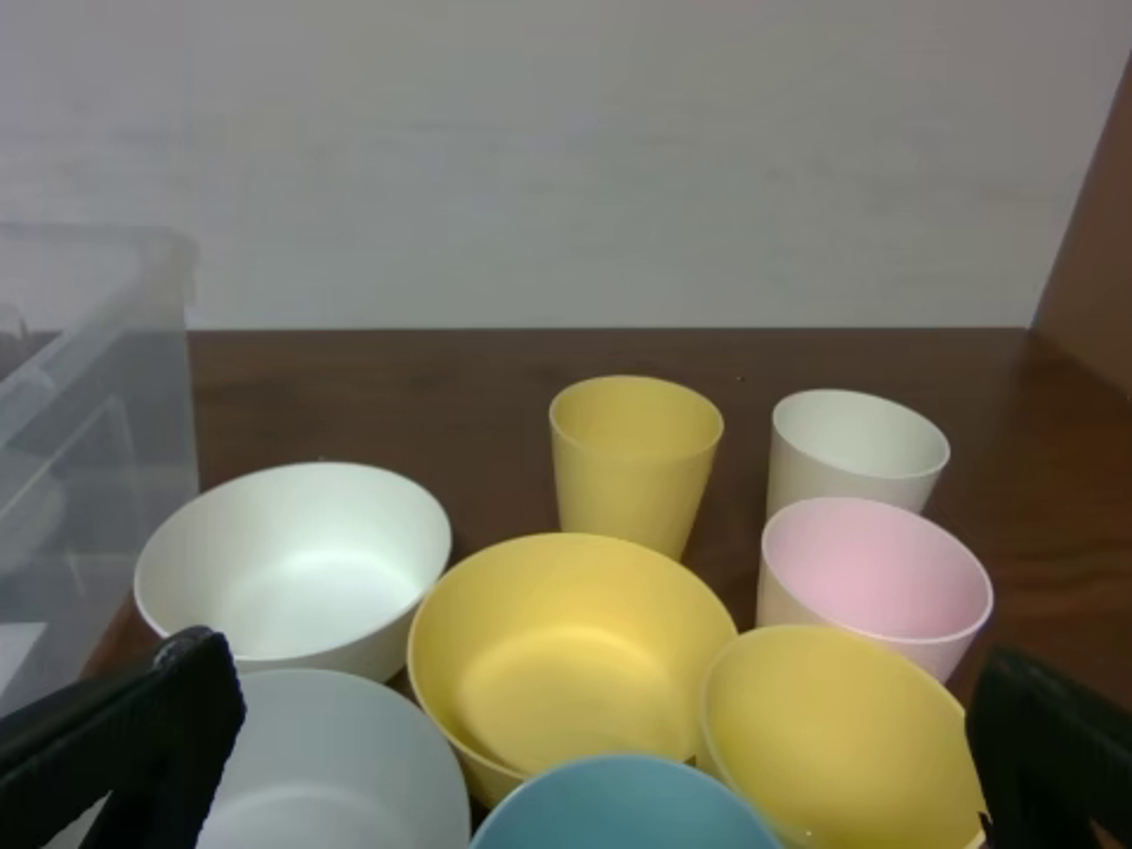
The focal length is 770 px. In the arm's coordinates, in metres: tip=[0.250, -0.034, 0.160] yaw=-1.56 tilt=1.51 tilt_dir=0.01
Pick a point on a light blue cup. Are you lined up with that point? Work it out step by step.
Light blue cup: at (616, 800)
Going straight down, the gripper lands: below the picture
Gap right in the picture ~ 0.008 m
Gap up in the picture ~ 0.059 m
Picture right, in the arm's axes = (cos(yaw), sin(yaw)) = (cos(-1.56), sin(-1.56)) = (0.011, -1.000)
Picture up, in the arm's axes = (-sin(yaw), cos(yaw)) = (1.000, 0.011)
Move = gap right * picture right + gap up * picture up = 0.008 * (0.011, -1.000) + 0.059 * (1.000, 0.011) = (0.059, -0.007) m
Goal = tip + move = (0.250, -0.034) + (0.059, -0.007) = (0.309, -0.041) m
Distance to move = sqrt(0.059**2 + (-0.007)**2) = 0.059 m
Lined up (within 0.02 m)? 0.059 >= 0.02, so no
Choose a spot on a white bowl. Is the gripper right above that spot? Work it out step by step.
White bowl: at (298, 562)
Going straight down, the gripper lands: below the picture
Gap right in the picture ~ -0.137 m
Gap up in the picture ~ 0.214 m
Picture right, in the arm's axes = (cos(yaw), sin(yaw)) = (cos(-1.56), sin(-1.56)) = (0.011, -1.000)
Picture up, in the arm's axes = (-sin(yaw), cos(yaw)) = (1.000, 0.011)
Move = gap right * picture right + gap up * picture up = -0.137 * (0.011, -1.000) + 0.214 * (1.000, 0.011) = (0.212, 0.139) m
Goal = tip + move = (0.250, -0.034) + (0.212, 0.139) = (0.462, 0.105) m
Distance to move = sqrt(0.212**2 + 0.139**2) = 0.254 m
Lined up (within 0.02 m)? 0.254 >= 0.02, so no
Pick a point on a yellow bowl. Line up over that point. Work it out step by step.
Yellow bowl: at (569, 628)
Going straight down, the gripper lands: below the picture
Gap right in the picture ~ -0.009 m
Gap up in the picture ~ 0.185 m
Picture right, in the arm's axes = (cos(yaw), sin(yaw)) = (cos(-1.56), sin(-1.56)) = (0.011, -1.000)
Picture up, in the arm's axes = (-sin(yaw), cos(yaw)) = (1.000, 0.011)
Move = gap right * picture right + gap up * picture up = -0.009 * (0.011, -1.000) + 0.185 * (1.000, 0.011) = (0.185, 0.011) m
Goal = tip + move = (0.250, -0.034) + (0.185, 0.011) = (0.435, -0.023) m
Distance to move = sqrt(0.185**2 + 0.011**2) = 0.185 m
Lined up before moving (within 0.02 m)? 0.185 >= 0.02, so no
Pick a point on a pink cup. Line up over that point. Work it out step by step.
Pink cup: at (869, 569)
Going straight down, the gripper lands: below the picture
Gap right in the picture ~ 0.112 m
Gap up in the picture ~ 0.177 m
Picture right, in the arm's axes = (cos(yaw), sin(yaw)) = (cos(-1.56), sin(-1.56)) = (0.011, -1.000)
Picture up, in the arm's axes = (-sin(yaw), cos(yaw)) = (1.000, 0.011)
Move = gap right * picture right + gap up * picture up = 0.112 * (0.011, -1.000) + 0.177 * (1.000, 0.011) = (0.178, -0.110) m
Goal = tip + move = (0.250, -0.034) + (0.178, -0.110) = (0.428, -0.144) m
Distance to move = sqrt(0.178**2 + (-0.110)**2) = 0.209 m
Lined up before moving (within 0.02 m)? 0.209 >= 0.02, so no
